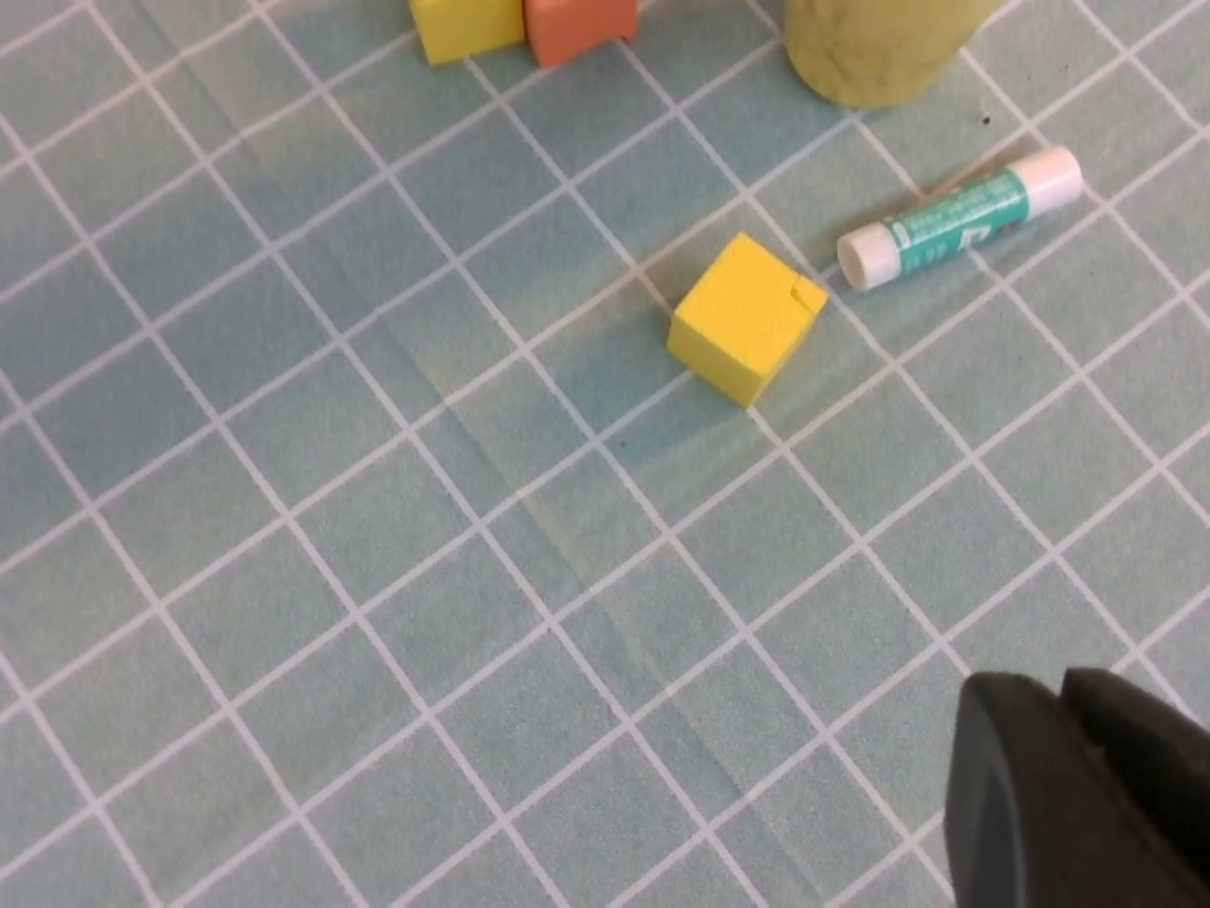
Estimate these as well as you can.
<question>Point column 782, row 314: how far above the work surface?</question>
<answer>It's 3.5 centimeters up.</answer>
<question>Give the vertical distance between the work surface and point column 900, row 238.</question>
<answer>Its height is 1.7 centimeters.</answer>
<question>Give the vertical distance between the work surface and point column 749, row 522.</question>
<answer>Its height is 0.0 centimeters.</answer>
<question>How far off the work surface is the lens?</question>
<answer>It's 36.5 centimeters up.</answer>
